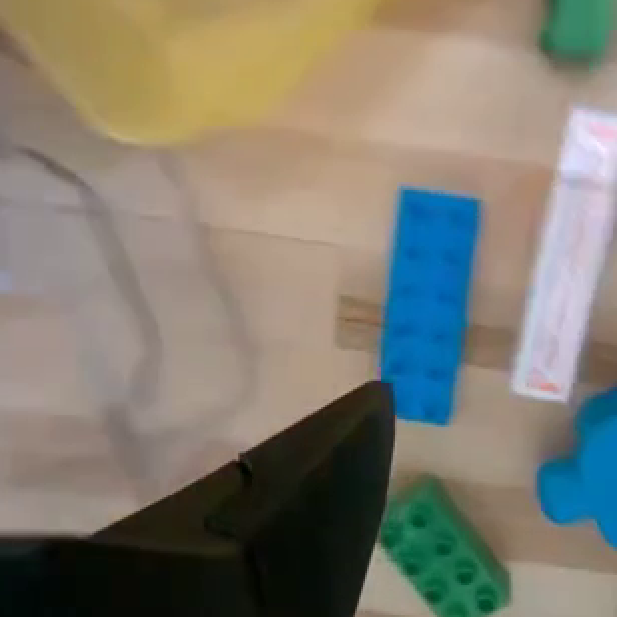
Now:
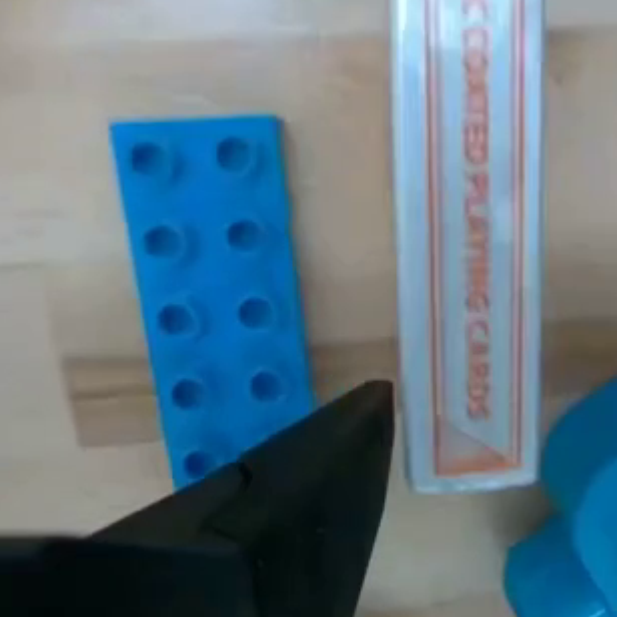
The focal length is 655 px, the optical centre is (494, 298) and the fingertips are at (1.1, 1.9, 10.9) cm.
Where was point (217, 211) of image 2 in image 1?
[439, 243]
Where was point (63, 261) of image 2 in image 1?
[354, 248]
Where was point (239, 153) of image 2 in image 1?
[457, 216]
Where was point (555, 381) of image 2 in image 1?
[592, 374]
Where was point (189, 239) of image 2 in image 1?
[423, 254]
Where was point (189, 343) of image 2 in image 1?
[408, 306]
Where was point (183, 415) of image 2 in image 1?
[394, 341]
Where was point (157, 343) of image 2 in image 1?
[392, 302]
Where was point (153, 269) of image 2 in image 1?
[404, 265]
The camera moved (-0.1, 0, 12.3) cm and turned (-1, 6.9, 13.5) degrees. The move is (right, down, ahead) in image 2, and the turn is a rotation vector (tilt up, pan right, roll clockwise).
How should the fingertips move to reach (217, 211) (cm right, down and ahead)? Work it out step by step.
Same point in image 1: (439, 243)
Lens distortion: small
Corrected for the turn = (439, 243) rotated by (1, -6.9, -13.5) degrees = (346, 254)
Parallax in x = 346 - 217 = 129 px
Pixels from centre = 346 - 494 = -148 px
Depth = (focal length * move right - pixels from centre * move ahead) / parallax = (655 * (-0.1) - (-148) * 12.3) / 129 = (-65.5 - (-1820.4)) / 129 = 1754.9 / 129 = 13.6 cm
Right of the camera = (x - centre x) * depth / focal length = (217 - 494) * 13.6 / 655 = -5.8 cm
Down from the camera = (y - centre y) * depth / focal length = (211 - 298) * 13.6 / 655 = -1.8 cm
From the fingertips = (right, down, depth) - fingertips = (-5.8, -1.8, 13.6) - (1.1, 1.9, 10.9) = (-6.9, -3.7, 2.7) cm
Between the fingers? no
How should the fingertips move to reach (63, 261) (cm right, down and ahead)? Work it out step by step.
Same point in image 1: (354, 248)
Lens distortion: small
Corrected for the turn = (354, 248) rotated by (1, -6.9, -13.5) degrees = (260, 279)
Parallax in x = 260 - 63 = 197 px
Pixels from centre = 260 - 494 = -234 px
Depth = (focal length * move right - pixels from centre * move ahead) / parallax = (655 * (-0.1) - (-234) * 12.3) / 197 = (-65.5 - (-2878.2)) / 197 = 2812.7 / 197 = 14.3 cm
Right of the camera = (x - centre x) * depth / focal length = (63 - 494) * 14.3 / 655 = -9.4 cm
Down from the camera = (y - centre y) * depth / focal length = (261 - 298) * 14.3 / 655 = -0.8 cm
From the fingertips = (right, down, depth) - fingertips = (-9.4, -0.8, 14.3) - (1.1, 1.9, 10.9) = (-10.5, -2.7, 3.4) cm
Between the fingers? no
